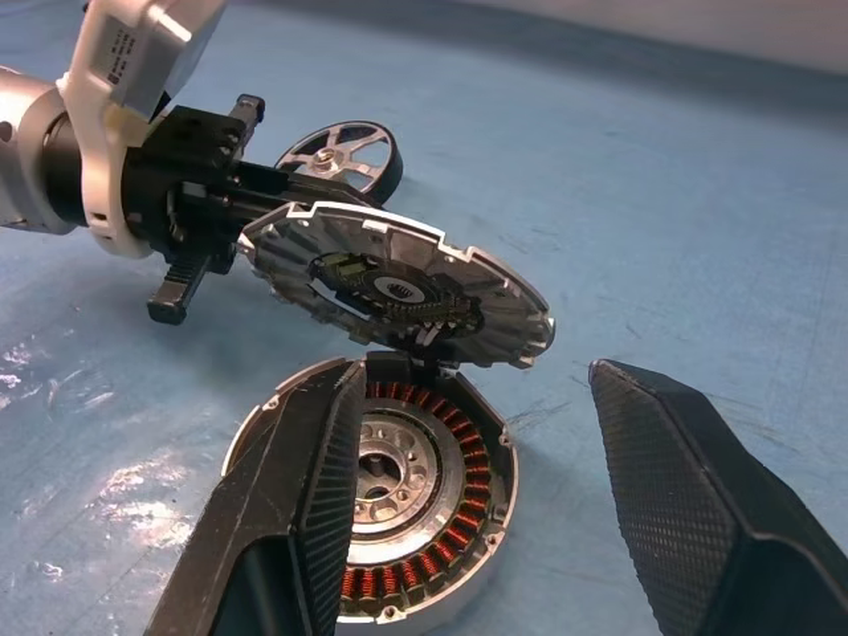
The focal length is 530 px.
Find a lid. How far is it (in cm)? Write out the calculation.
Location: (372, 272)
Opposite edges: (240, 237), (554, 331)
Size in the image = √((554 − 240)² + (331 − 237)²) = 328 px
True size ≈ 9.5 cm
Distance = focal length × true size / size in the image = 530 × 9.5 / 328 = 15.4 cm
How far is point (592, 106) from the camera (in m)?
0.422
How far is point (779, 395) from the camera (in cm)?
23.2
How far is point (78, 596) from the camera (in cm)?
17.2
